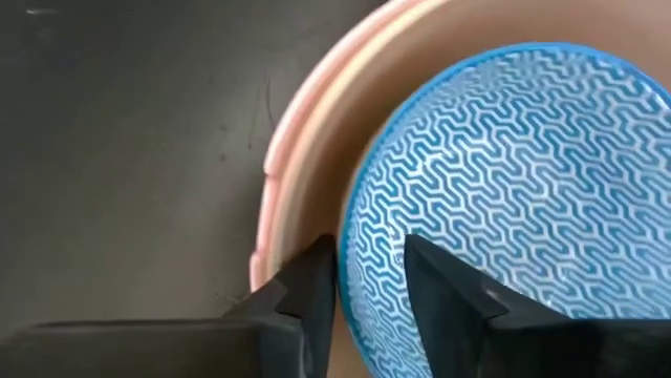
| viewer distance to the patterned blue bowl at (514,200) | 109 mm |
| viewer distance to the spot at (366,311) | 101 mm |
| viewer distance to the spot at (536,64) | 99 mm |
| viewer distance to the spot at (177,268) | 186 mm |
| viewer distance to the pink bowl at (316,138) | 94 mm |
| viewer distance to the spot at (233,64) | 181 mm |
